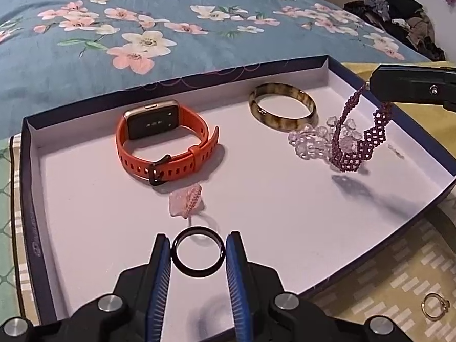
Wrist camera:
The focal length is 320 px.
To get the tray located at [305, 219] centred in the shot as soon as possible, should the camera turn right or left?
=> Right
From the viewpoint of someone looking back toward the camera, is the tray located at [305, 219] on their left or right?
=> Left
